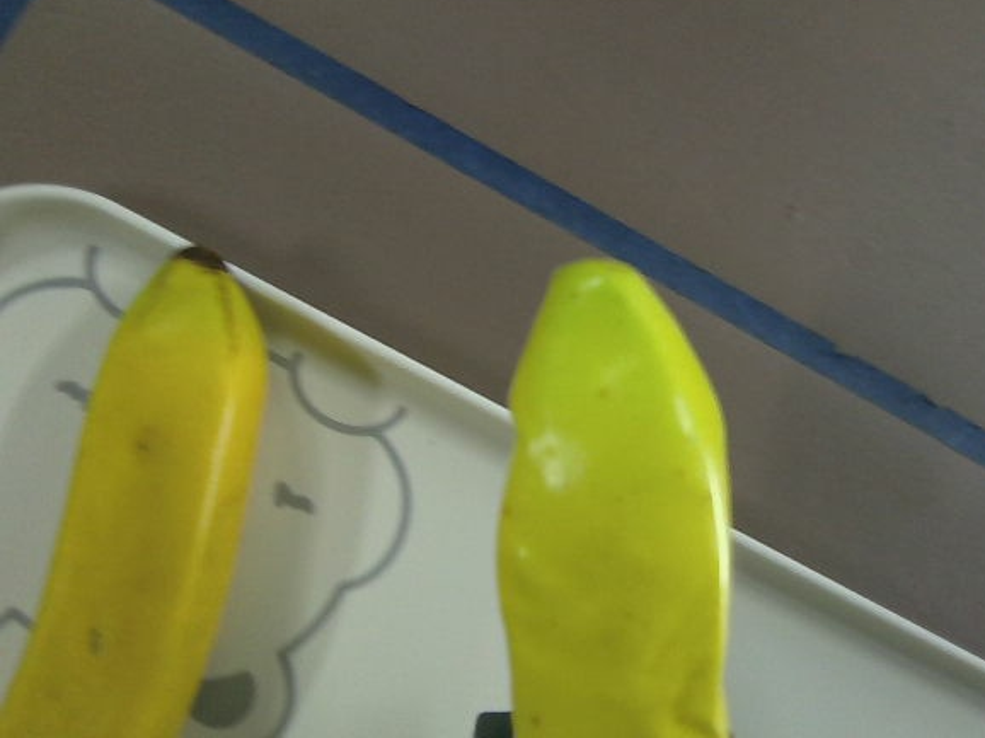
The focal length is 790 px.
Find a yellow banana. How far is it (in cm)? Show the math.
Location: (137, 500)
Opposite edges: (71, 487), (239, 536)
Size in the image = sqrt((239 - 71)^2 + (536 - 487)^2) = 175 px
Actual size ≈ 3.4 cm
Distance from the camera = focal length * actual size / size in the image = 790 * 3.4 / 175 = 15.3 cm
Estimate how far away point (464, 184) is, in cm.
21.3
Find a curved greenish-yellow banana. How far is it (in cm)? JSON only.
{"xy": [616, 500], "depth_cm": 10.5}
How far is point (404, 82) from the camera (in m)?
0.213
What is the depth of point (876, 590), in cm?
21.9
